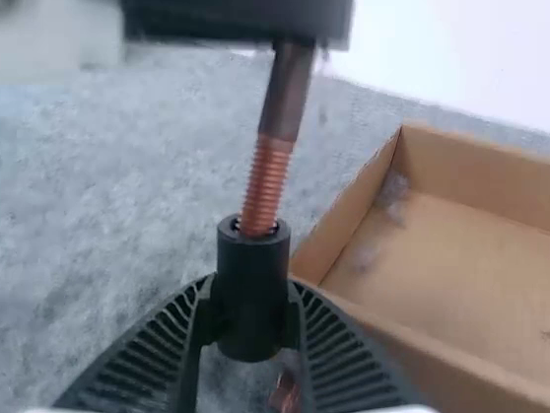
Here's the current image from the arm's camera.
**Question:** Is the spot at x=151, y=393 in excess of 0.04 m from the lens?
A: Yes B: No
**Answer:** A

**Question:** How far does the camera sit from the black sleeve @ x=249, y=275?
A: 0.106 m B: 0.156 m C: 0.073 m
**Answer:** A

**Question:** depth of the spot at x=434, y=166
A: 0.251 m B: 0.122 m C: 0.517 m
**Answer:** A

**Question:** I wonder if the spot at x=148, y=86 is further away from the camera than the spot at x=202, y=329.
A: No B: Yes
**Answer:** B

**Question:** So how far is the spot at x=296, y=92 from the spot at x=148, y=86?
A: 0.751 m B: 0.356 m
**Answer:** B

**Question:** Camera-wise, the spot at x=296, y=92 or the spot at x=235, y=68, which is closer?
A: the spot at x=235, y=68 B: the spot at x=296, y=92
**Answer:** B

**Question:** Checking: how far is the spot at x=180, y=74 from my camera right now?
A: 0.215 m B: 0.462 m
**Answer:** B

